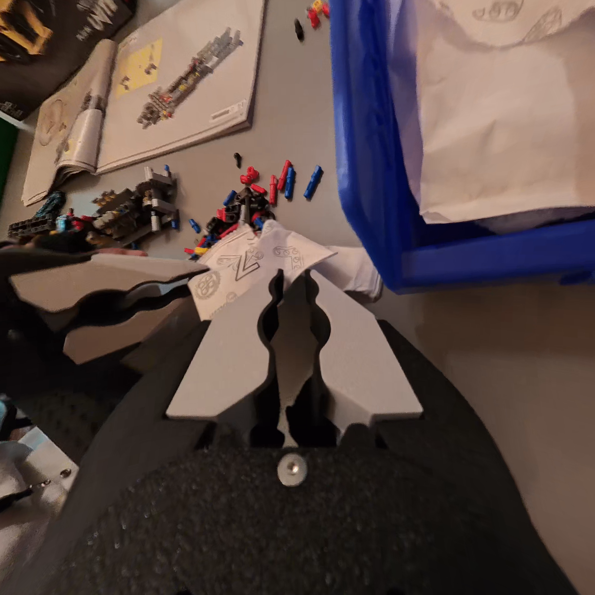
- distance to the spot at (387, 354) minus distance to the spot at (535, 534): 1.4 in
- viewer distance to the spot at (230, 220): 8.4 in
- true distance the spot at (62, 417) to the spot at (519, 315): 15.9 in
